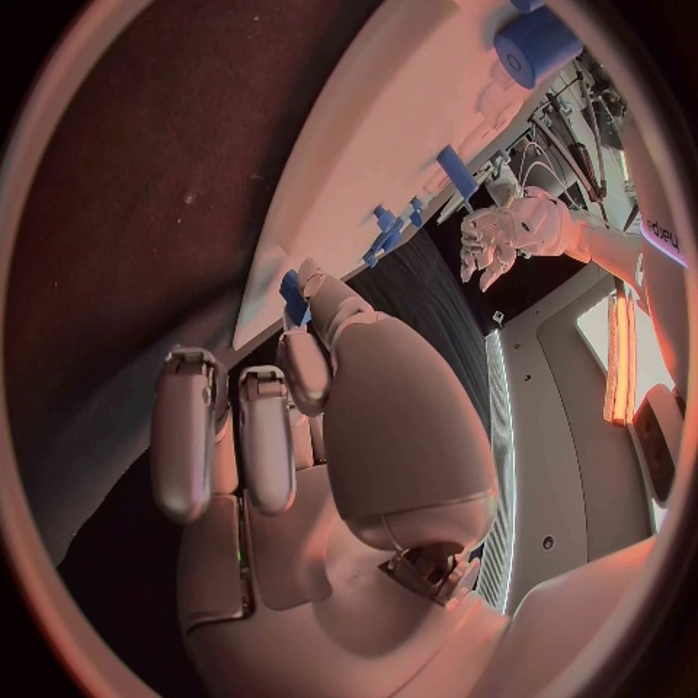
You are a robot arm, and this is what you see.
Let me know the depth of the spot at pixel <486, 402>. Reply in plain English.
Roughly 168.4 cm.
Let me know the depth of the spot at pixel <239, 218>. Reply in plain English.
Roughly 6.7 cm.
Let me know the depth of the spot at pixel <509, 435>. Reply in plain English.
Roughly 133.8 cm.
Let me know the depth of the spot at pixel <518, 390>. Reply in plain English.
Roughly 152.6 cm.
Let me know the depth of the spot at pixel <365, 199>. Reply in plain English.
Roughly 10.2 cm.
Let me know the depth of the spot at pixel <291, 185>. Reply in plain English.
Roughly 6.8 cm.
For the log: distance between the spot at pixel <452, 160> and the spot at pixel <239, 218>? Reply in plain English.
Roughly 15.0 cm in a straight line.
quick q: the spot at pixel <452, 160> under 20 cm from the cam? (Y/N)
Y
